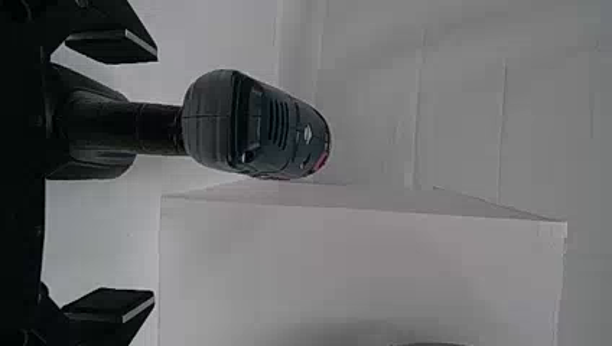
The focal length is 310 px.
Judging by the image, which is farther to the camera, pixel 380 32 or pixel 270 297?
pixel 380 32

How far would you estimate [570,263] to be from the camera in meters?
0.841

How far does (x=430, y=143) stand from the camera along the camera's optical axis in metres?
0.859

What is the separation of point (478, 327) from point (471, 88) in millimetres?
723

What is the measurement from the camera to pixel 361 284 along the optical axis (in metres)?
0.313

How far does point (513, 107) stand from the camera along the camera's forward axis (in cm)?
83.8

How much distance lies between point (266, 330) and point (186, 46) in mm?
340

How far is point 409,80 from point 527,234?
0.652 m

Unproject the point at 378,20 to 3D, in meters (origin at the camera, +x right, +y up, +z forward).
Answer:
(0.204, 0.429, 0.860)

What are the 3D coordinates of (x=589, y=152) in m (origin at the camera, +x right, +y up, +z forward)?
(0.762, 0.062, 0.828)

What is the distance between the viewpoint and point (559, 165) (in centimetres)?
83.4

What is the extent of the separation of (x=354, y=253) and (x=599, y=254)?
0.921 meters

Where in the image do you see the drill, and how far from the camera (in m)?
[253, 126], 0.123 m

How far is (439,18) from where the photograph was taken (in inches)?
33.35

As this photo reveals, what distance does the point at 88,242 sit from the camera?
239 millimetres

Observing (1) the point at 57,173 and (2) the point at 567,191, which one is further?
(2) the point at 567,191

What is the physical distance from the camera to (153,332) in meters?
0.328
